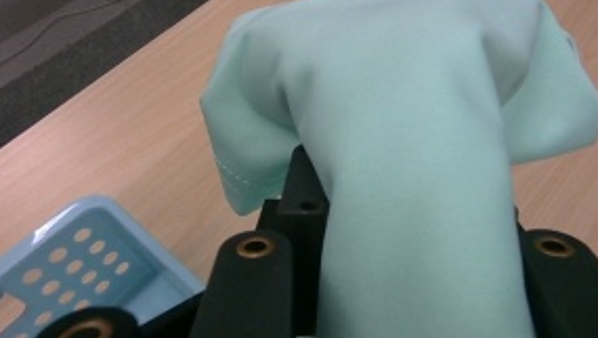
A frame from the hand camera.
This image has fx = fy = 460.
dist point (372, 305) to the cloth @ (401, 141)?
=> 1.0 in.
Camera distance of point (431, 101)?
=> 2.9 in.
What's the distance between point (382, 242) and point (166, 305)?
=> 10.3 in.
